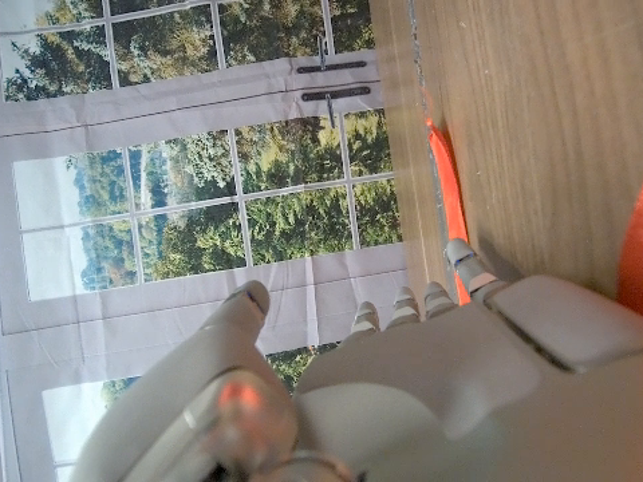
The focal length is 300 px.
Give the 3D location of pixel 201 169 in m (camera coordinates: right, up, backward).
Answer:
(-0.213, 0.119, -0.569)

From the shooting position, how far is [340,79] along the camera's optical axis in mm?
551

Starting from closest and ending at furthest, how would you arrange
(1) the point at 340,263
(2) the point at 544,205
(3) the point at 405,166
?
(2) the point at 544,205
(3) the point at 405,166
(1) the point at 340,263

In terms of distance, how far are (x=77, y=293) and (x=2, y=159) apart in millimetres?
260

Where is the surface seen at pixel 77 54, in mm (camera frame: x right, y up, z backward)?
(-441, 313, -602)

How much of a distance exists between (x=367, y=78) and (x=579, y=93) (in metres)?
0.508

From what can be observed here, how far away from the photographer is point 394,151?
0.488 metres

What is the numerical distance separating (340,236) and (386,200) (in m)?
0.105

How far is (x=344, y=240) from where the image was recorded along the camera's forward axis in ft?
1.800

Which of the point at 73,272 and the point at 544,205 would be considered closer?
the point at 544,205

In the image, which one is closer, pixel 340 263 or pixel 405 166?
pixel 405 166

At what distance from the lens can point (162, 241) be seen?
573 millimetres

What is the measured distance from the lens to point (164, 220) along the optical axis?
57.4 centimetres

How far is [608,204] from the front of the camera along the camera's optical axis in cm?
8.7

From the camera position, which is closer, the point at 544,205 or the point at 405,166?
the point at 544,205

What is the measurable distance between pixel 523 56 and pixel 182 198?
0.561 m

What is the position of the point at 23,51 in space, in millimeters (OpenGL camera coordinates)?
(-536, 316, -610)

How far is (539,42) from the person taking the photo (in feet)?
0.363

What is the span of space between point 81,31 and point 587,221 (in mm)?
810

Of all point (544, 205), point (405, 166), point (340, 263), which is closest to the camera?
point (544, 205)

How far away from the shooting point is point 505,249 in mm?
159

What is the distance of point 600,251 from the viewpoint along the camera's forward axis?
0.093 meters

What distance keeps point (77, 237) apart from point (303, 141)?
0.439 metres
